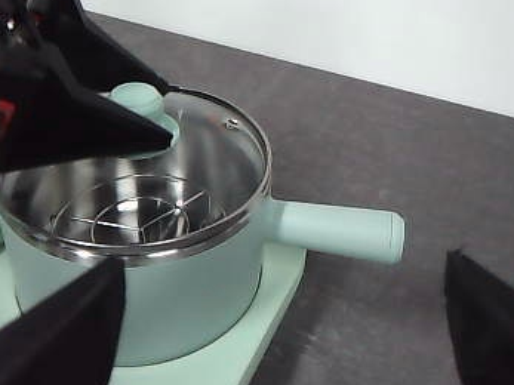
For the fingertips to be even with the lid seen at (185, 196), the arm must advance 29.5 centimetres.
Aligning the TCP with the lid seen at (185, 196) requires a shift to the left.
